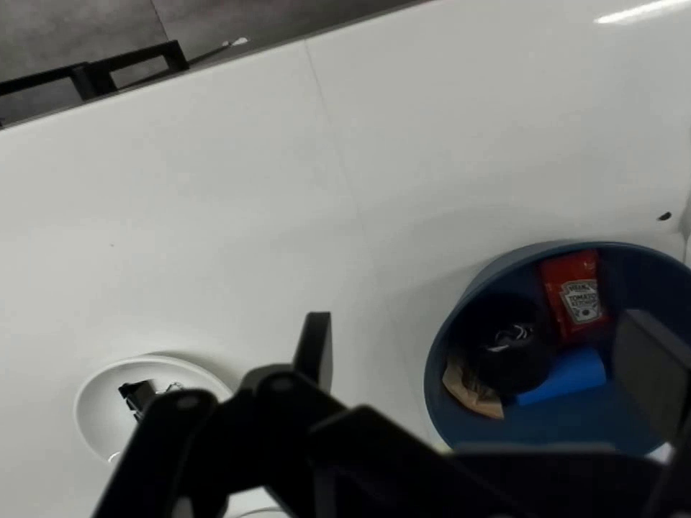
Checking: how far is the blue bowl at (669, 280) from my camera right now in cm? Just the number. 29.4
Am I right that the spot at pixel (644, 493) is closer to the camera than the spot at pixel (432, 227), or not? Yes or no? Yes
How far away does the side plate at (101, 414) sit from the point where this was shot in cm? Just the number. 40.5
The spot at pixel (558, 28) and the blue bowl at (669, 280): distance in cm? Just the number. 15.5
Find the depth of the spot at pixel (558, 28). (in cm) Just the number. 27.9
